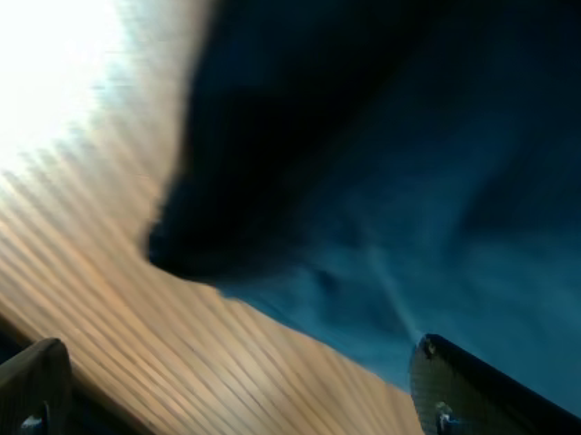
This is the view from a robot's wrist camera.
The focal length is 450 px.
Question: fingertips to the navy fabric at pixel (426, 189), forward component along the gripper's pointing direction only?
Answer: 1.5 inches

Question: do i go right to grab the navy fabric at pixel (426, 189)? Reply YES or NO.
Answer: YES

